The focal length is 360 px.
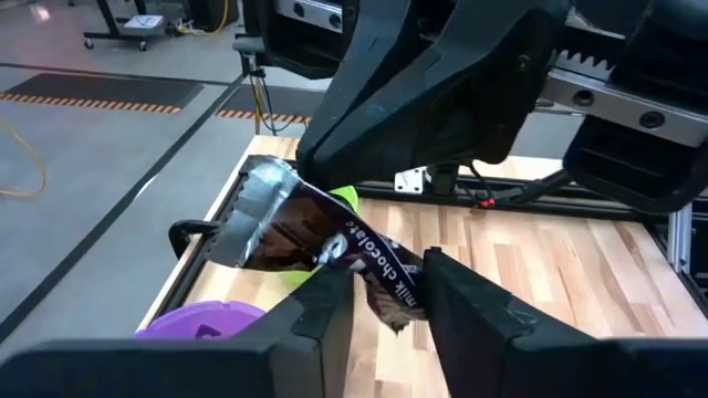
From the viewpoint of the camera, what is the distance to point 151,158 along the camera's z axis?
2.206m

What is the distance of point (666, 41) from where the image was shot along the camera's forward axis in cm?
10.3

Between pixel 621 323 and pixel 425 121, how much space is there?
1.775 feet

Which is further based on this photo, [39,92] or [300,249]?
[39,92]

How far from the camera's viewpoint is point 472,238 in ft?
1.966

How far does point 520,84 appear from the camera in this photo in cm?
11.2

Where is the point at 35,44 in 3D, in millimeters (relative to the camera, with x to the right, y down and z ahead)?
(-3242, -1595, 3585)

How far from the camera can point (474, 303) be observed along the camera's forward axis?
0.071 meters

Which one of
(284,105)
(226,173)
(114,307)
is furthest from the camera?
(284,105)

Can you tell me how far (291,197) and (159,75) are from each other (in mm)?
3659

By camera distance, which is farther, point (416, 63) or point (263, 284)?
point (263, 284)

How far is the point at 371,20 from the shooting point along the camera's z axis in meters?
0.117

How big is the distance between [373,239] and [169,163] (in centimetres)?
239.0

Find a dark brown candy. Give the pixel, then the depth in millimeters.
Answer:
(331, 239), 96 millimeters

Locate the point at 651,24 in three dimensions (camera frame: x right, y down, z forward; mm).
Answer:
(83, -50, 100)

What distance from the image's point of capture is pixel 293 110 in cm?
268.2

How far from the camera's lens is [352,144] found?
0.092m

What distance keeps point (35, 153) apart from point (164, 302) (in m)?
2.530
